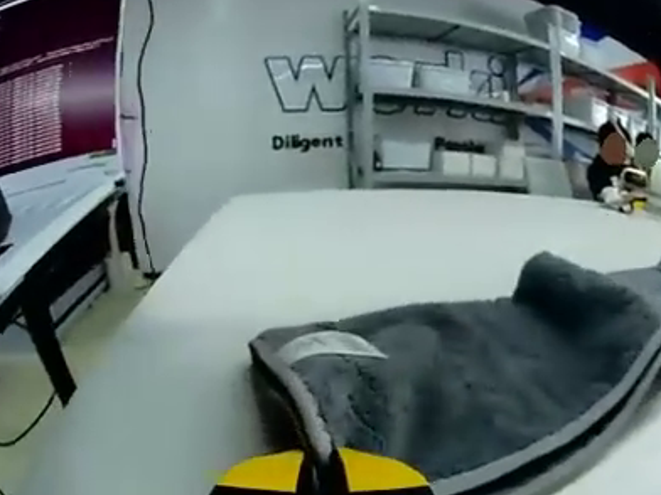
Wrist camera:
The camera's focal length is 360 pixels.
What's the distance to the spot at (257, 88) from the camera position (mm)? -> 2462
Identify the one closer to the camera: the spot at (169, 430) or the spot at (574, 118). -> spot at (169, 430)
Depth reading at the spot at (63, 233) (mm)? -> 124
